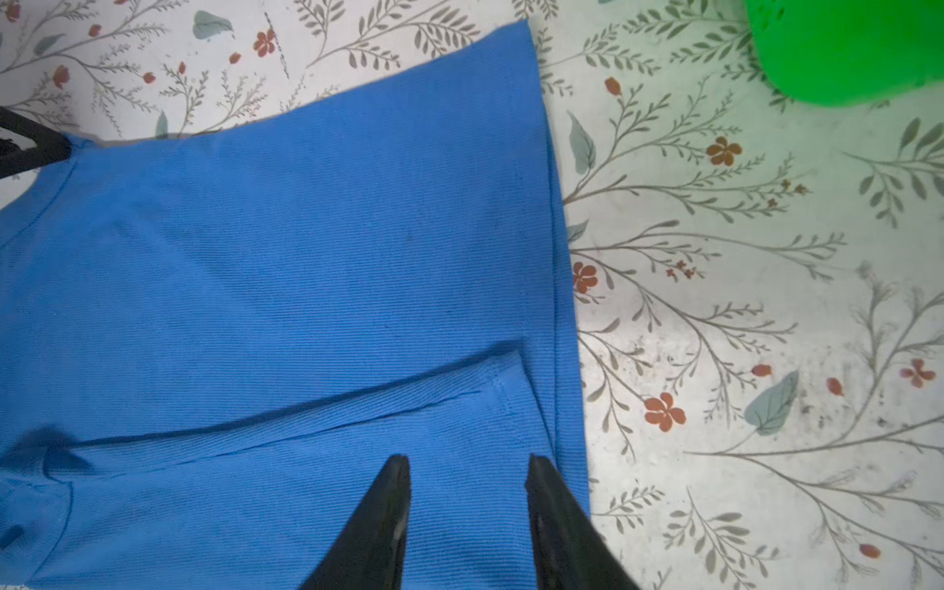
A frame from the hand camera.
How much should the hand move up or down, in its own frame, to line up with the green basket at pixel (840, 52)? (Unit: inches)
4.1 up

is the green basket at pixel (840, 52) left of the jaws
no

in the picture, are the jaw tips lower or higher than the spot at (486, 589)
higher

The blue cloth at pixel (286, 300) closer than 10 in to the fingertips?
yes

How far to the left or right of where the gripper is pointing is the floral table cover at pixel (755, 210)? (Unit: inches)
5.6 right

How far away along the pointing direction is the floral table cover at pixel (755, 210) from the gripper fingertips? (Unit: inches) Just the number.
3.9

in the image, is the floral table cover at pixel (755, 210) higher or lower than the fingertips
higher

